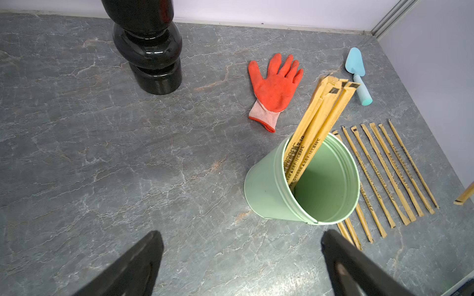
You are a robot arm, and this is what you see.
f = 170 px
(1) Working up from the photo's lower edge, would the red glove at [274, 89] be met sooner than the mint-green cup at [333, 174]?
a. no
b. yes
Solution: a. no
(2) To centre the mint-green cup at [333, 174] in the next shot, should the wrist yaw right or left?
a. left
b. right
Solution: b. right
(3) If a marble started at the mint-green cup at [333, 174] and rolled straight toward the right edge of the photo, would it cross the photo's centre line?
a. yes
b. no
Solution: b. no
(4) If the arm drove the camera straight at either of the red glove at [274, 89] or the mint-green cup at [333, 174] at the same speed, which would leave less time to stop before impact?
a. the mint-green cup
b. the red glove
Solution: a. the mint-green cup
